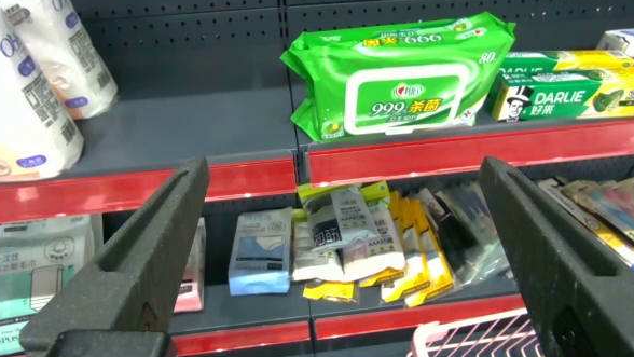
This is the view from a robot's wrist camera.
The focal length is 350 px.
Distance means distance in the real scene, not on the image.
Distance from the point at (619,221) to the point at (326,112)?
Roughly 31.7 inches in a straight line.

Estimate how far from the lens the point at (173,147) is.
Approximately 15.4 inches.

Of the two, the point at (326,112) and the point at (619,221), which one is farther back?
That would be the point at (619,221).

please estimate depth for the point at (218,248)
The point at (218,248) sits about 31.5 inches away.

